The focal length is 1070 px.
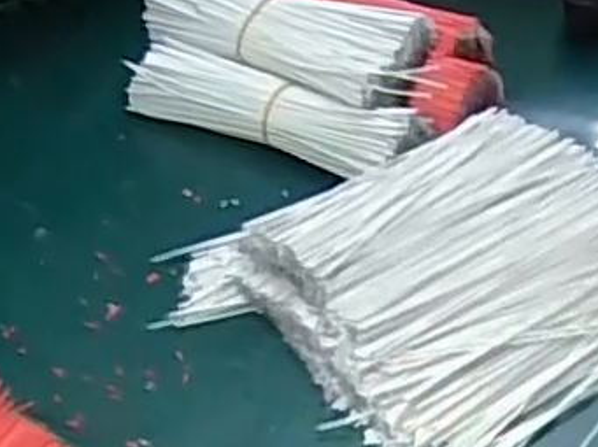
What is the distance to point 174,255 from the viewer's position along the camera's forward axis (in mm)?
450

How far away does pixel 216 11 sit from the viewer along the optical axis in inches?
21.36

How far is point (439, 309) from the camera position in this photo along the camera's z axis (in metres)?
0.394

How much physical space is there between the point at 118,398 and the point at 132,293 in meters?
0.057

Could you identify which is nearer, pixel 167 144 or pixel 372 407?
pixel 372 407

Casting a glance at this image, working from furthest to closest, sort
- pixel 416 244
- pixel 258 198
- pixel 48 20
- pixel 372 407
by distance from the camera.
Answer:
pixel 48 20, pixel 258 198, pixel 416 244, pixel 372 407

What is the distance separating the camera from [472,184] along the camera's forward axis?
0.439m

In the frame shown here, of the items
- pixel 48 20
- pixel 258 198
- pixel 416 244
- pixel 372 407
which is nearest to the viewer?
pixel 372 407

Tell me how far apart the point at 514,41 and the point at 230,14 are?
0.151 metres

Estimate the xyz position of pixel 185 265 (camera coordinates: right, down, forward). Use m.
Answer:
(-0.047, 0.017, 0.443)

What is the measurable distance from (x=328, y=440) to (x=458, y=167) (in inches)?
5.43

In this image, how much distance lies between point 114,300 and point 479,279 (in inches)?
5.78

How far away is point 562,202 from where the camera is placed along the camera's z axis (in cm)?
43.3

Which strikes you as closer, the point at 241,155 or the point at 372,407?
the point at 372,407

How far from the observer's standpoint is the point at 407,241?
1.356 ft

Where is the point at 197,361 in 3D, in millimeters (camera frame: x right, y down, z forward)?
(-38, 53, 405)

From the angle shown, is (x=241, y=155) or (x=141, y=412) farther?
(x=241, y=155)

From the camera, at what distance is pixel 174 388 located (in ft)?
1.301

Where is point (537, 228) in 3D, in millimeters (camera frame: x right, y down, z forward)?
(95, 2, 423)

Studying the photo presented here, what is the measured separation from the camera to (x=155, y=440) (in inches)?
14.78

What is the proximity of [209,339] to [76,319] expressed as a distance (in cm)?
5.6

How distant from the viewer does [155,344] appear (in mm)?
415
